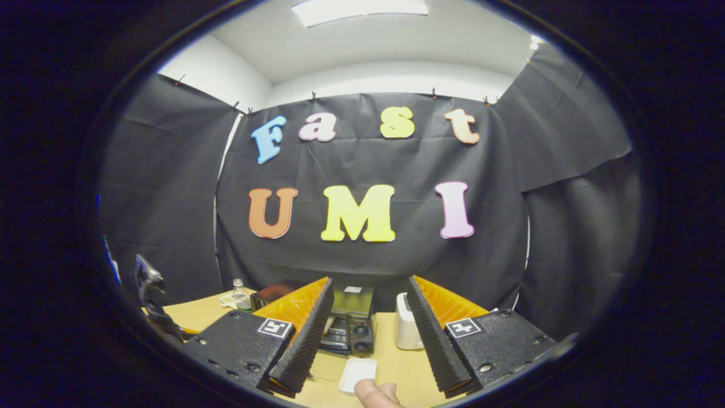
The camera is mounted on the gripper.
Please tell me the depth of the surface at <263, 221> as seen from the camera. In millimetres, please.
~903 millimetres
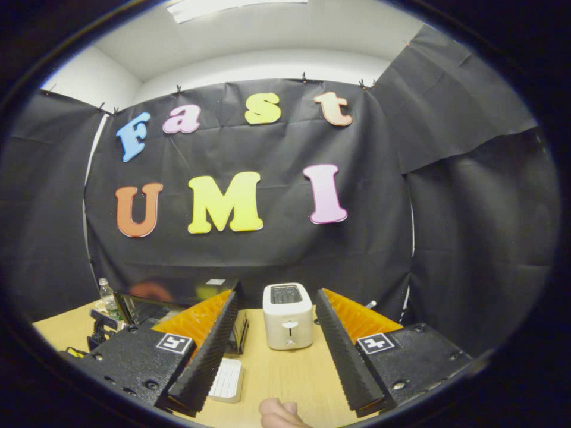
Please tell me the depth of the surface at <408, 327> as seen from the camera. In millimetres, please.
~66 millimetres
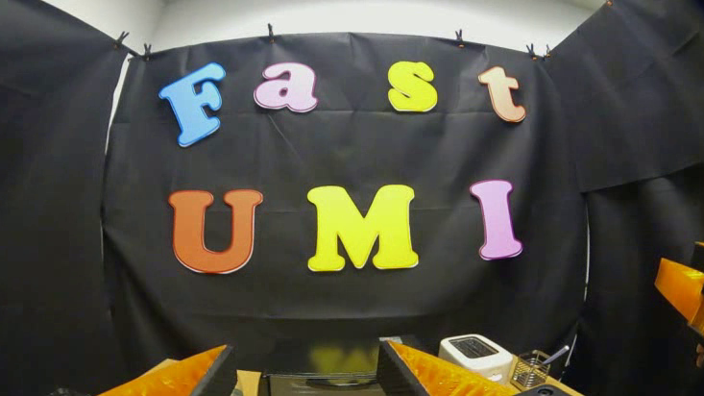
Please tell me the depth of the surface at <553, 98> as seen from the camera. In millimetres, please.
~1056 millimetres
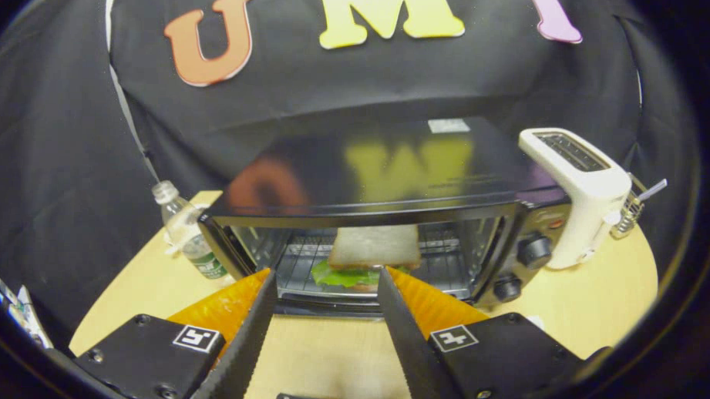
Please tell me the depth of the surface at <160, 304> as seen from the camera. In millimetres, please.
~298 millimetres
